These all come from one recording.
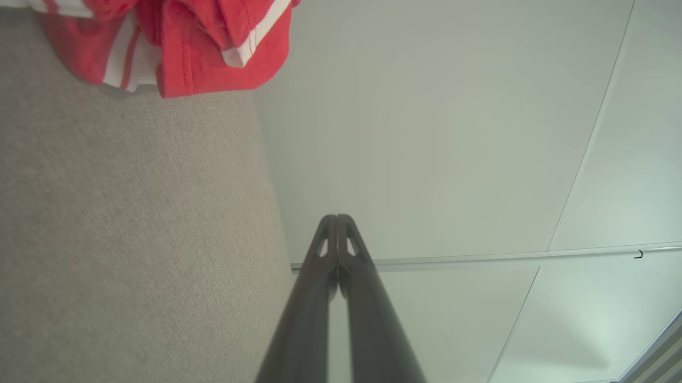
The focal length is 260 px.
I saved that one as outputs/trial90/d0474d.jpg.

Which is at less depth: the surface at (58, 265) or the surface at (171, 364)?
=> Looks like the surface at (58, 265).
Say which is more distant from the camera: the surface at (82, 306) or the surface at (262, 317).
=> It's the surface at (262, 317).
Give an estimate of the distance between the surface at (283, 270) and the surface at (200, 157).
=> Looks like 0.297 m.
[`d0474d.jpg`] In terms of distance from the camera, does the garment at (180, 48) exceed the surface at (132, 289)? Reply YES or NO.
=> NO
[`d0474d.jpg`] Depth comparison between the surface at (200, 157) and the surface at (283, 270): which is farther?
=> I think the surface at (283, 270).
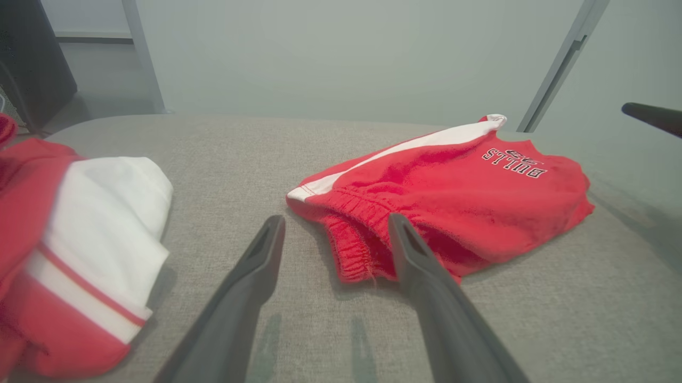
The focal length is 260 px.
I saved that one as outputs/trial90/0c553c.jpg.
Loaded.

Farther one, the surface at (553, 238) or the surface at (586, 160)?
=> The surface at (586, 160).
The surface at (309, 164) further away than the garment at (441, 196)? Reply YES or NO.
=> YES
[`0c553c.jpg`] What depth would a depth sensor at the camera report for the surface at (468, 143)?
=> It's about 0.270 m away.
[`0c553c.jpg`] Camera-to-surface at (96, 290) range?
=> Roughly 0.123 m.
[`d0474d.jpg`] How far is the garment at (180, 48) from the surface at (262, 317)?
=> Just about 0.331 m.
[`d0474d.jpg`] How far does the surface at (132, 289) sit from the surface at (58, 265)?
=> Best guess: 0.047 m.
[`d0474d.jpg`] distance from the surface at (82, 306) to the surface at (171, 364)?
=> Estimated: 0.089 m.
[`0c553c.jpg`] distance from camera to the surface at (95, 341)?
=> I'd say 0.114 m.
